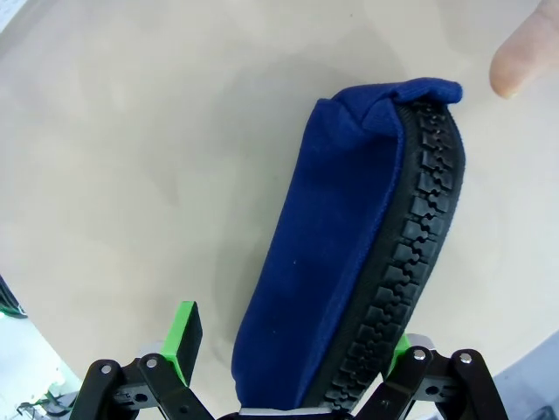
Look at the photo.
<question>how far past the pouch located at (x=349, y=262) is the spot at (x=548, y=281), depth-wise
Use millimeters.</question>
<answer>87</answer>
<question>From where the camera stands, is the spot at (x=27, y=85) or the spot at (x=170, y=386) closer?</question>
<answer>spot at (x=170, y=386)</answer>
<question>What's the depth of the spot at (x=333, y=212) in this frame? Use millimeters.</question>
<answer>142</answer>
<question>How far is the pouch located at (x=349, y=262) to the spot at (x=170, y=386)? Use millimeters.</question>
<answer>76</answer>
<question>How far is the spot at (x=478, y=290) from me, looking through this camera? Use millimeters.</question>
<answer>207</answer>
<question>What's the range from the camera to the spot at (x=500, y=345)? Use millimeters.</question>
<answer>223</answer>
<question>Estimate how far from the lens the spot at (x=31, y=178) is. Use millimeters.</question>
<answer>195</answer>
